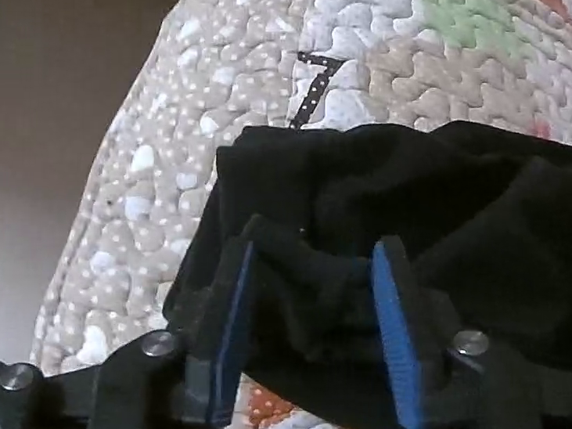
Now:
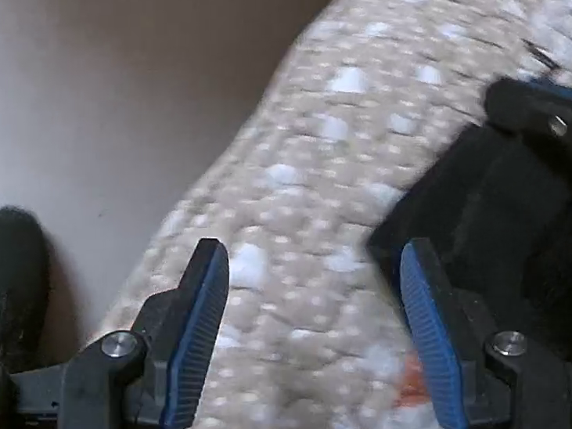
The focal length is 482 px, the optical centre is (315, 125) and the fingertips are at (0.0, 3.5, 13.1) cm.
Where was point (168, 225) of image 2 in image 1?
[38, 331]
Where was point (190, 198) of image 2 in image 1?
[46, 302]
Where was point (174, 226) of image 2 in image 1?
[41, 330]
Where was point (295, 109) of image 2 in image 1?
[103, 201]
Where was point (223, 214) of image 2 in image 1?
[69, 308]
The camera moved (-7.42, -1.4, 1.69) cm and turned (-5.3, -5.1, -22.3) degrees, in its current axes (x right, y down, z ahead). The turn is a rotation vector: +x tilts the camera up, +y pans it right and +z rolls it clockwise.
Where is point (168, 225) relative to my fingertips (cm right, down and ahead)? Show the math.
Match in image 1: (38, 331)
Lens distortion: too large to triangulate
Estimated depth ≈ 17.4 cm
Right of the camera ≈ -5.6 cm
Down from the camera ≈ 3.8 cm
Offset = (right, down, depth) - fingertips = (-5.6, 3.8, 17.4) - (0.0, 3.5, 13.1) = (-5.6, 0.3, 4.3) cm
Would the fingertips close on that exact spot? no
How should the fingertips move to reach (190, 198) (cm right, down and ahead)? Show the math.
Match in image 1: (46, 302)
Lens distortion: too large to triangulate
Estimated depth ≈ 17.9 cm
Right of the camera ≈ -4.8 cm
Down from the camera ≈ 2.8 cm
Offset = (right, down, depth) - fingertips = (-4.8, 2.8, 17.9) - (0.0, 3.5, 13.1) = (-4.8, -0.7, 4.8) cm
Would the fingertips close on that exact spot? no
